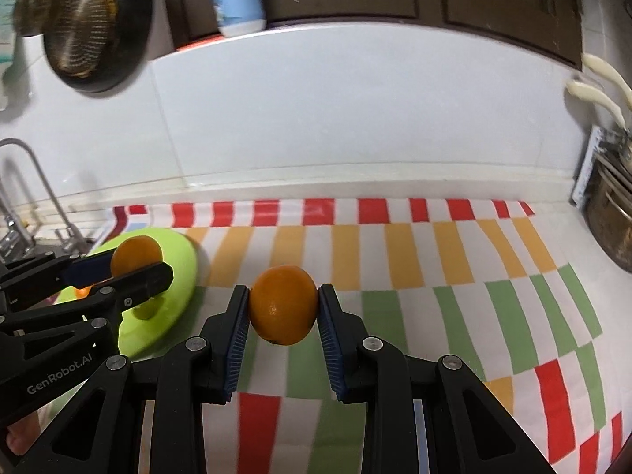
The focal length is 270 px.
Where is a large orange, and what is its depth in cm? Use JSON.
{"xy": [282, 295], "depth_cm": 10.5}
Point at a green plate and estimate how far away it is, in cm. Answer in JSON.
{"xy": [138, 335], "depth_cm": 23.2}
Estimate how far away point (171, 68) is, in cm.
29.3
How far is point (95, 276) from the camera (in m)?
0.14
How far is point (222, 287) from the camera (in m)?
0.29
